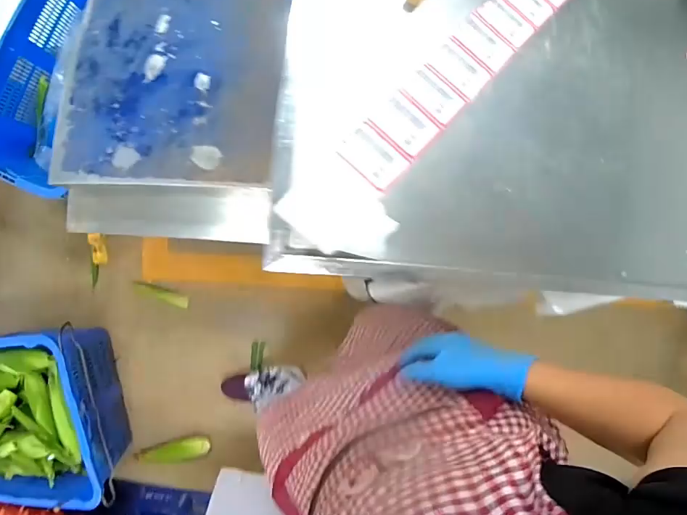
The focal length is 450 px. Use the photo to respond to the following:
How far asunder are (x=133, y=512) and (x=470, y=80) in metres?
1.38

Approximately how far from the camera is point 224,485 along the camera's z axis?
1027 millimetres

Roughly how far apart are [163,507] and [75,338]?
1.903 feet

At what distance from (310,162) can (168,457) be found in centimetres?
114.2

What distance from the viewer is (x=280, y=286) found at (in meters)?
1.31

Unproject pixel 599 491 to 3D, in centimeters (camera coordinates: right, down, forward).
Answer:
(19.9, 18.3, 27.3)

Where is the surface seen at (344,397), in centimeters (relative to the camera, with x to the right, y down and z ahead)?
(-0.1, 21.3, 66.1)

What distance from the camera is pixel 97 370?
1072mm

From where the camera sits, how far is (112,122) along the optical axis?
25.54 inches

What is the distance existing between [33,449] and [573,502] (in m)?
1.23

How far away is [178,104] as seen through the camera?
25.82 inches

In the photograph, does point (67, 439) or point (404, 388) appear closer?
point (404, 388)

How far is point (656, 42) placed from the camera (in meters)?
0.50

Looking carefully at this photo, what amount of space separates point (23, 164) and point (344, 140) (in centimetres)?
119.5

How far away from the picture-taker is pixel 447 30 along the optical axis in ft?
1.57

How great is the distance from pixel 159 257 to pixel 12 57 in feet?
2.56

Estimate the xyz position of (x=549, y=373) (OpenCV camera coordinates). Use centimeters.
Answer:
(18.7, 10.5, 36.7)

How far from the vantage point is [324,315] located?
134.9cm

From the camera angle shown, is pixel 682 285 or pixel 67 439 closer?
pixel 682 285

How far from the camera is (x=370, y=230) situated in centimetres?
45.5
